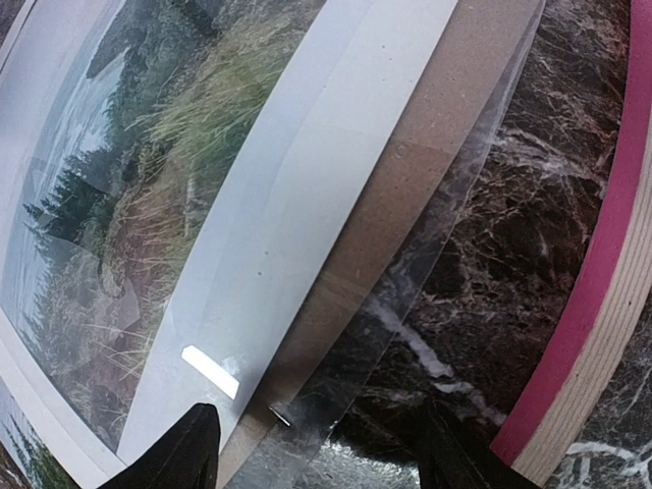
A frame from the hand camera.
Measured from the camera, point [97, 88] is 12.8 cm away.
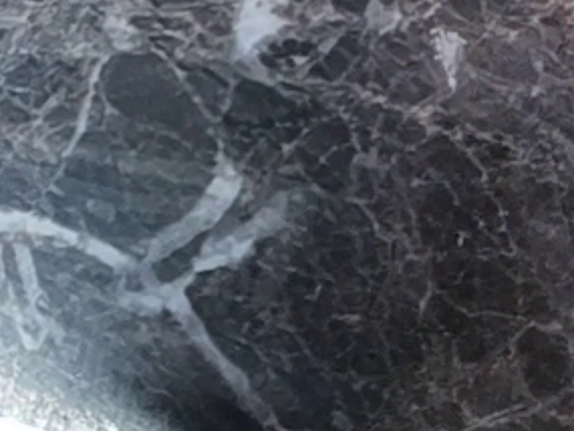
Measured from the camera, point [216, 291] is 11.2 cm away.
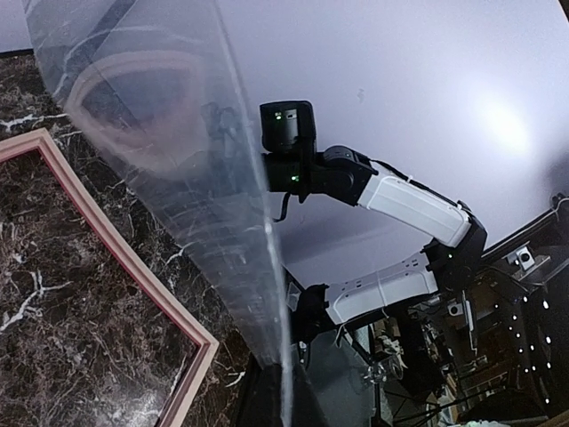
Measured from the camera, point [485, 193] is 59.2 cm away.
